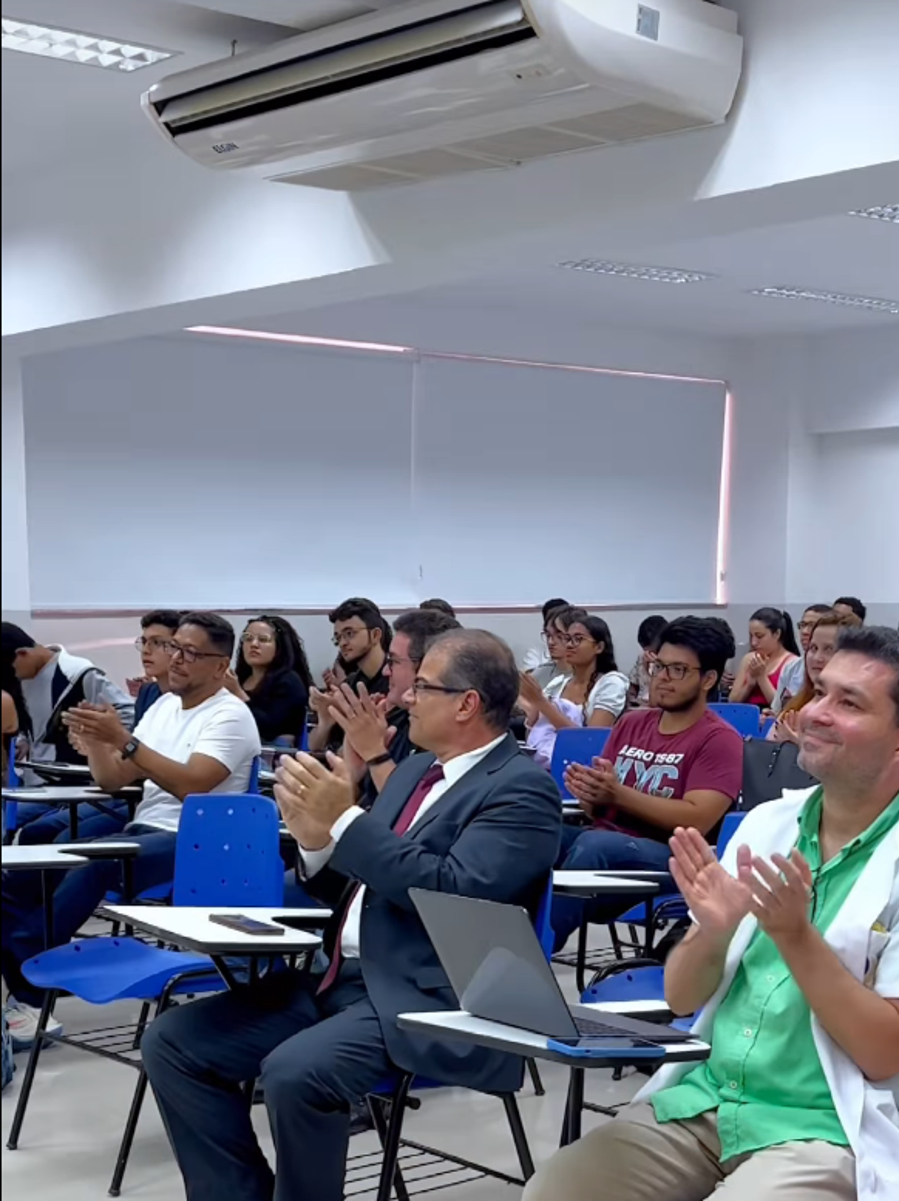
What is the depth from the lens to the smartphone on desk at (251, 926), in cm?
297.1
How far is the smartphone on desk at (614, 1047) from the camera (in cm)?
207.9
